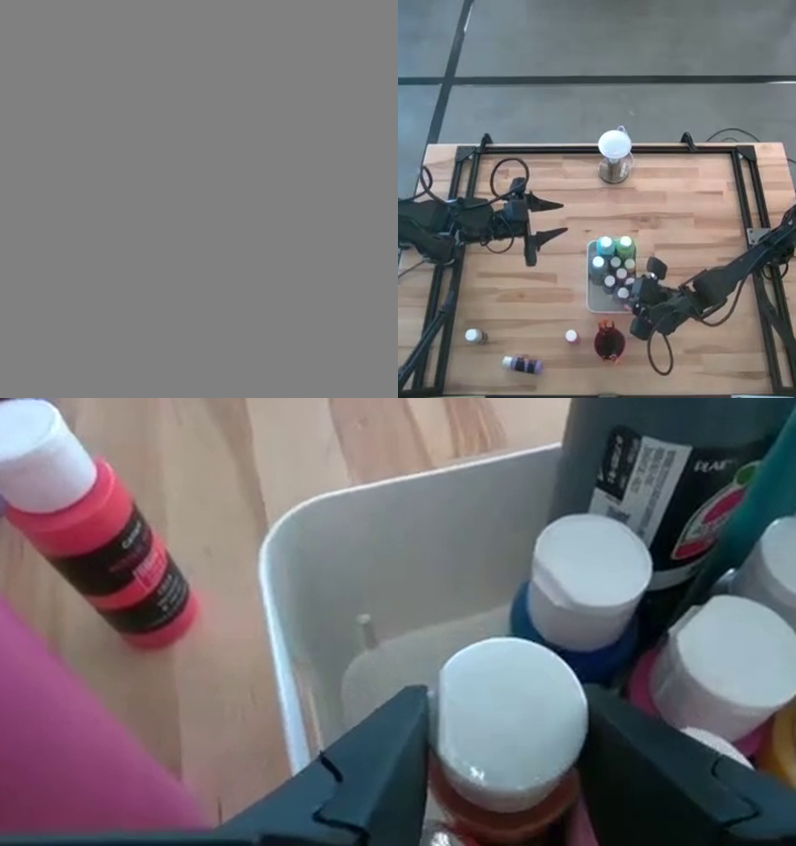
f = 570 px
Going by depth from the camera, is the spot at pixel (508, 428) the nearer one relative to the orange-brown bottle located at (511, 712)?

No.

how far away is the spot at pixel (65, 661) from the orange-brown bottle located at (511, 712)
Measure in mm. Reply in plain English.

Straight-line distance, the orange-brown bottle located at (511, 712) to the spot at pixel (65, 661): 216 mm.

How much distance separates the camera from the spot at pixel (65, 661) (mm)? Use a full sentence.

Relative to the camera, the spot at pixel (65, 661) sits at a depth of 248 mm.

